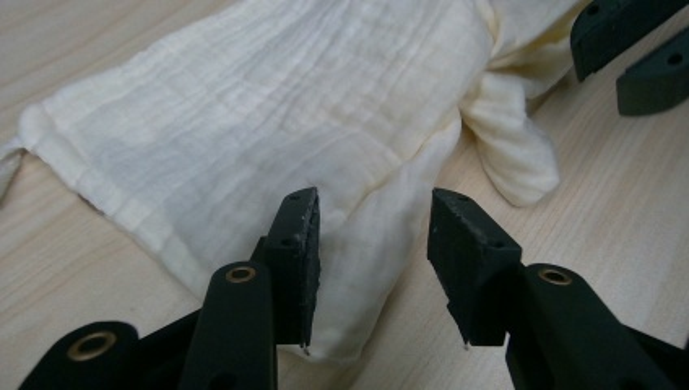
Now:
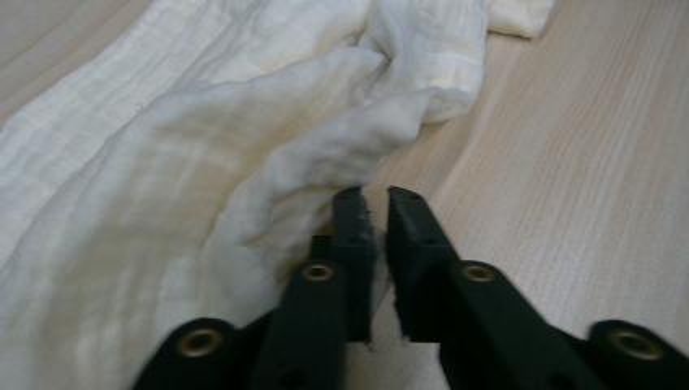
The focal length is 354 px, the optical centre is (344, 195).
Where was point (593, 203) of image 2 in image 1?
[614, 158]
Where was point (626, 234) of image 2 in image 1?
[641, 184]
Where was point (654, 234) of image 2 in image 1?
[666, 186]
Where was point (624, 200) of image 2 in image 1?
[643, 158]
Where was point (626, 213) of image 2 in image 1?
[643, 168]
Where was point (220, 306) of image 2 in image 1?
hidden
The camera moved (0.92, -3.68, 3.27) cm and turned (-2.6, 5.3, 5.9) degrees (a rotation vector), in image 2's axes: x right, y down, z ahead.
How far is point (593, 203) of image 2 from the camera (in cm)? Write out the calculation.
Match in image 1: (614, 158)
Lens distortion: small
With the camera's turn undone = (614, 158) rotated by (2.6, -5.3, -5.9) degrees = (562, 120)
Shift in y = 120 - 203 = -83 px
Pixels from centre = 120 - 195 = -75 px
Depth = (focal length * move down - pixels from centre * move ahead) / shift = (354 * (-3.68) - (-75) * 3.27) / (-83) = (-1302.72 - (-245.25)) / (-83) = -1057.47 / (-83) = 12.7 cm
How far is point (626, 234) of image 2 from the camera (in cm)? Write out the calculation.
Match in image 1: (641, 184)
Lens distortion: small
With the camera's turn undone = (641, 184) rotated by (2.6, -5.3, -5.9) degrees = (587, 142)
Shift in y = 142 - 234 = -92 px
Pixels from centre = 142 - 195 = -53 px
Depth = (focal length * move down - pixels from centre * move ahead) / shift = (354 * (-3.68) - (-53) * 3.27) / (-92) = (-1302.72 - (-173.31)) / (-92) = -1129.41 / (-92) = 12.3 cm
